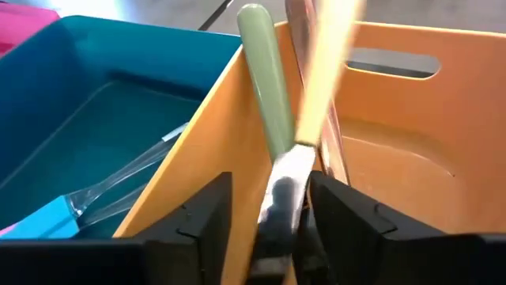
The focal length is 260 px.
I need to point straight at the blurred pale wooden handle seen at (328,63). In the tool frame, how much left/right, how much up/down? 0.8 in right, 1.9 in up
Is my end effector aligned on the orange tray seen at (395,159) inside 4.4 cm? no
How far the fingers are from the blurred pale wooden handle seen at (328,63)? 2.1 in
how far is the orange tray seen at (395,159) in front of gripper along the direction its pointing 2.1 in
